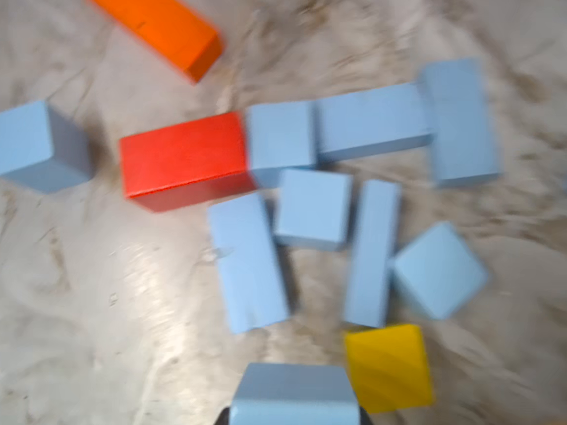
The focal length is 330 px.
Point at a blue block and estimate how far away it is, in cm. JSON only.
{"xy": [295, 407], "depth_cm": 7.6}
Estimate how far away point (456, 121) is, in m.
0.167
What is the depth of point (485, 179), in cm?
16.7
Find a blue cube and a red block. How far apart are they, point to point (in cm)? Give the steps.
Blue cube: at (311, 222), depth ≈ 14.6 cm
Red block: at (184, 163), depth ≈ 15.4 cm
Gap across the image ≈ 6.4 cm
Depth gap = 15.4 - 14.6 = 0.8 cm
Distance = √(gap across the image² + depth gap²) = √(6.4² + 0.8²) = 6.4 cm
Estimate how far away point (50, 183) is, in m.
0.176
